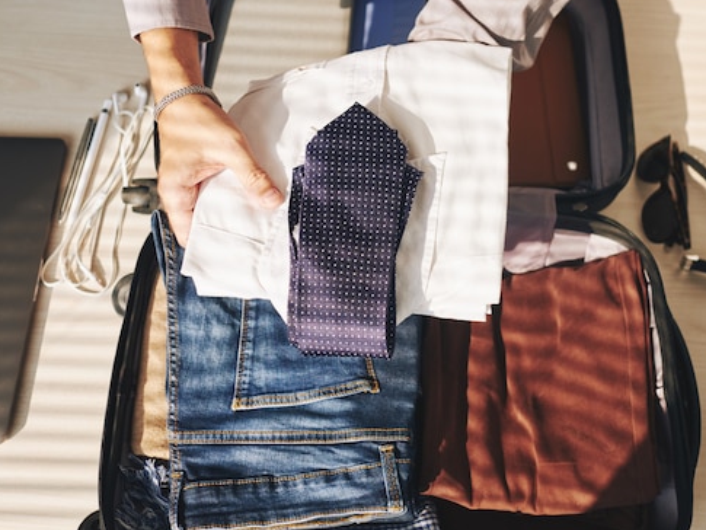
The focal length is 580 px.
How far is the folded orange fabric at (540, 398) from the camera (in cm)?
64.9
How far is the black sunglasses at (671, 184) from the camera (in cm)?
78.9
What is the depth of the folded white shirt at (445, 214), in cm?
60.6
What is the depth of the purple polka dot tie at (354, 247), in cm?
57.9
